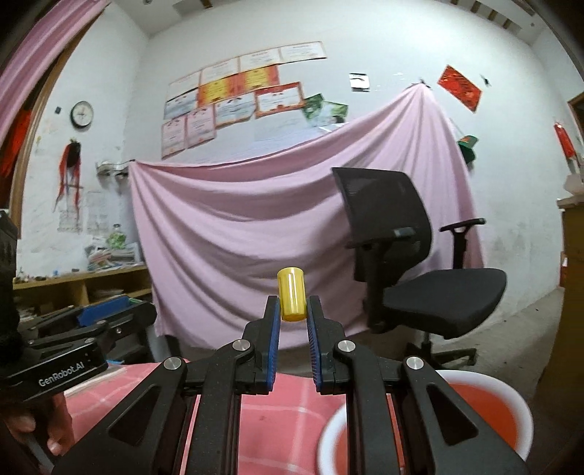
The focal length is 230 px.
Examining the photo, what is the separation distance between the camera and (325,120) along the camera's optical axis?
105.0cm

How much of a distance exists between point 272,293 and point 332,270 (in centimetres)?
29.5

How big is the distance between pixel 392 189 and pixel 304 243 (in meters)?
0.46

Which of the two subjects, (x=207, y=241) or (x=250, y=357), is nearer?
(x=250, y=357)

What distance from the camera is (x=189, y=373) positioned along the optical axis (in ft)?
0.21

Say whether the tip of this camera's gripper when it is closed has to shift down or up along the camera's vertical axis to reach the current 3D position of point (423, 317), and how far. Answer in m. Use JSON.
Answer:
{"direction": "down", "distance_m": 0.142}

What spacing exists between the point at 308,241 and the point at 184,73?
1.54 m

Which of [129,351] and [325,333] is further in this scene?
[129,351]

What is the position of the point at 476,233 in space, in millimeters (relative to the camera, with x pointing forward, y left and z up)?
(821, -921, 49)

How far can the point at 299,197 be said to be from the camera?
1.03 m

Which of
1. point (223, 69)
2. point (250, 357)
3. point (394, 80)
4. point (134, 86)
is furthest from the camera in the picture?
point (134, 86)

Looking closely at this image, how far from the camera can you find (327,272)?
1003mm

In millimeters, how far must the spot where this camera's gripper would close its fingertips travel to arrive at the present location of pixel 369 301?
533

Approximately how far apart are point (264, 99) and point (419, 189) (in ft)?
3.19

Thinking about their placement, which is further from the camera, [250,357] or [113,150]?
[113,150]

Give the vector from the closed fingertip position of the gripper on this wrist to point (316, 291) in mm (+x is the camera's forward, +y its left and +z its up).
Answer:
(880, -122, -182)

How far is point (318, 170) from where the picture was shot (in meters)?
1.01

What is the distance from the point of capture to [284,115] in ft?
3.54

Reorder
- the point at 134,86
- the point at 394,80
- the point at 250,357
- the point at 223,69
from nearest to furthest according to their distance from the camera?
the point at 250,357, the point at 394,80, the point at 223,69, the point at 134,86

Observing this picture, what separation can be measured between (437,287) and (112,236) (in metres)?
1.57

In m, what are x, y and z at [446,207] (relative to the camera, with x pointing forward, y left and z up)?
(0.911, -0.786, 0.181)

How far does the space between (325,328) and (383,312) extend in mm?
569

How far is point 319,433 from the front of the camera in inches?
8.05

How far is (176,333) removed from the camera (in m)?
1.05

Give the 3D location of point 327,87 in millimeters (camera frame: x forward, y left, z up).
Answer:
(1043, -214, 887)

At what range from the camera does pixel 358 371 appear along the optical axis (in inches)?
2.44

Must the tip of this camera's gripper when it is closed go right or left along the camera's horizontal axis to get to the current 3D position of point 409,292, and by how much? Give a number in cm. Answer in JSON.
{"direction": "right", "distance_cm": 37.7}
